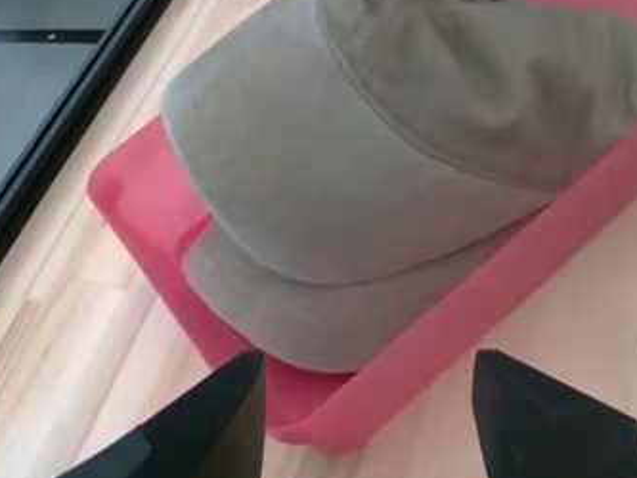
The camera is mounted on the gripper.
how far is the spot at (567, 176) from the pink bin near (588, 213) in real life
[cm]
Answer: Around 2.4 cm, point to point.
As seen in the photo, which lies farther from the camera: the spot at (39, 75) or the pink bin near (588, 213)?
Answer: It's the spot at (39, 75).
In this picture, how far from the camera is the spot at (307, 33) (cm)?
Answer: Looks like 26.3 cm.
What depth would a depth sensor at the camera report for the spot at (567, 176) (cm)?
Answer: Depth: 24.8 cm.
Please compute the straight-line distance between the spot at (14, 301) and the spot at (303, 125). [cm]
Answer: The distance is about 23.4 cm.
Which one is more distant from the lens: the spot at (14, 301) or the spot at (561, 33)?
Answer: Looks like the spot at (14, 301).
